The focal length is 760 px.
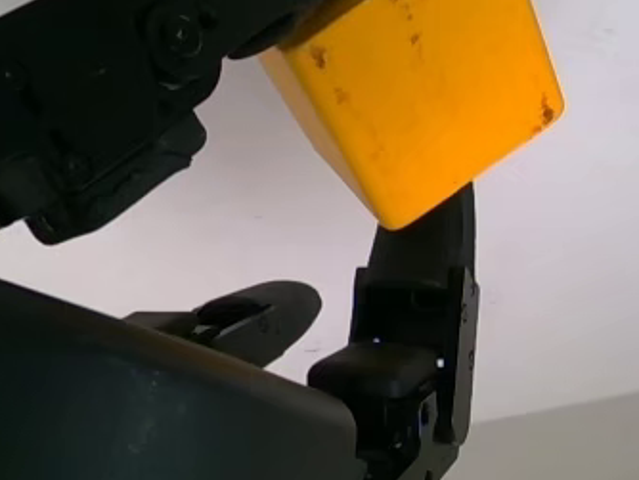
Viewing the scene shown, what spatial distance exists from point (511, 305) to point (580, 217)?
0.089 m

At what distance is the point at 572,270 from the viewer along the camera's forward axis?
42.9 centimetres

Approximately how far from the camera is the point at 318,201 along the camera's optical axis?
0.346 meters

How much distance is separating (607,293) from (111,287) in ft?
0.960

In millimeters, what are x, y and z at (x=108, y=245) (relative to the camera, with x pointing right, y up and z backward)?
(-99, -3, -350)

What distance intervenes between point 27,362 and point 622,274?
17.03 inches

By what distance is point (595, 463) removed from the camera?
633 mm

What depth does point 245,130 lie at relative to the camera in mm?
303

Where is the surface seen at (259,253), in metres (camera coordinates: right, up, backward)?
(-0.030, -0.006, -0.372)

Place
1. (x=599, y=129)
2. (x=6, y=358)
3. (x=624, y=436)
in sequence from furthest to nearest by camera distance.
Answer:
(x=624, y=436)
(x=599, y=129)
(x=6, y=358)

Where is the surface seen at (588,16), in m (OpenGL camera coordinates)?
(0.099, 0.082, -0.276)

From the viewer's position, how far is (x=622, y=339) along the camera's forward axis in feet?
1.730

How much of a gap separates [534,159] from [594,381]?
12.28 inches

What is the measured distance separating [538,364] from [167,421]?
506 millimetres

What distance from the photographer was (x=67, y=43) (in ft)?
0.260

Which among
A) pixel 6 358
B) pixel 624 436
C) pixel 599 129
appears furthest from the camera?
pixel 624 436

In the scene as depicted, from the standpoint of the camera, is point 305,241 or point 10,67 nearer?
point 10,67

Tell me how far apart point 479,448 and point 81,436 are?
0.617 metres

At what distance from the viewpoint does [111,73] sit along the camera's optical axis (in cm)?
8.3

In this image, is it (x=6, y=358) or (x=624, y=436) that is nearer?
(x=6, y=358)

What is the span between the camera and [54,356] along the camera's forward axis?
0.204ft

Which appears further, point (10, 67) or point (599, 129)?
point (599, 129)

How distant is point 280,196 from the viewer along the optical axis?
338mm
